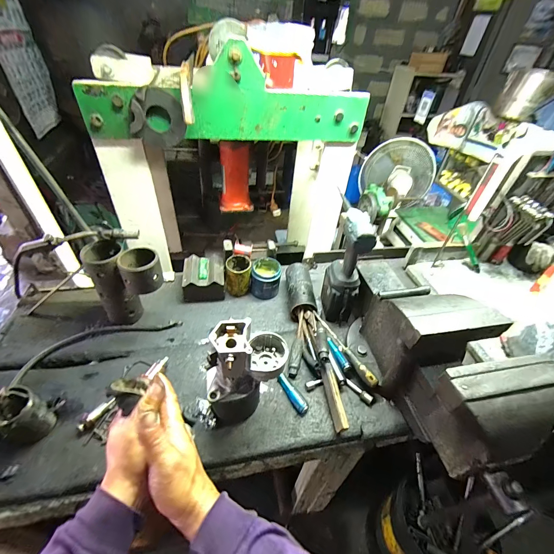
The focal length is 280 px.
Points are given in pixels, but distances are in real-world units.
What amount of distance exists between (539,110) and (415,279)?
880 millimetres

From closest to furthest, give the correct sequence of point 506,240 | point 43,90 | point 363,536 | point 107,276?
point 107,276 < point 506,240 < point 363,536 < point 43,90

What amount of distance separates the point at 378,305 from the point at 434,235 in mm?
879

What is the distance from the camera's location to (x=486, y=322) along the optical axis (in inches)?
20.72

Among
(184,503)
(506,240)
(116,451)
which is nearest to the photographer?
(184,503)

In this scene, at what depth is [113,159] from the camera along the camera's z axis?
2.614 ft

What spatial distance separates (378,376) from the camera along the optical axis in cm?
68.7

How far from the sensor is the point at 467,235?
102.2cm

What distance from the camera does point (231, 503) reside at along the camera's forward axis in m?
0.32

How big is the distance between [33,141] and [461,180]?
2706 millimetres

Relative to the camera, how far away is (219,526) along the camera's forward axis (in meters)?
0.29

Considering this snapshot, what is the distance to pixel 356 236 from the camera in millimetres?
630

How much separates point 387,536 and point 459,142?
180.8 cm

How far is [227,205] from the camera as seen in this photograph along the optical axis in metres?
1.07

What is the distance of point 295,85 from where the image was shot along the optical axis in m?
0.76

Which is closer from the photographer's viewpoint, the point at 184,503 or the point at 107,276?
the point at 184,503

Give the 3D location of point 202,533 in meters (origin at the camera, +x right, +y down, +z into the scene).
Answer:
(-0.076, 0.261, 0.287)

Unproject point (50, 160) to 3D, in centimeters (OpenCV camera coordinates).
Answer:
(-174.4, -89.7, 216.7)

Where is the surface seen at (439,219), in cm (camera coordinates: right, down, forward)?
(84.9, -29.8, 146.7)

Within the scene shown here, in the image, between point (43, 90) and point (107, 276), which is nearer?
point (107, 276)

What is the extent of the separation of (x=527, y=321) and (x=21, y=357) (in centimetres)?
135.5

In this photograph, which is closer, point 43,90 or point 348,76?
point 348,76

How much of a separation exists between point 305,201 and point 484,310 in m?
0.92
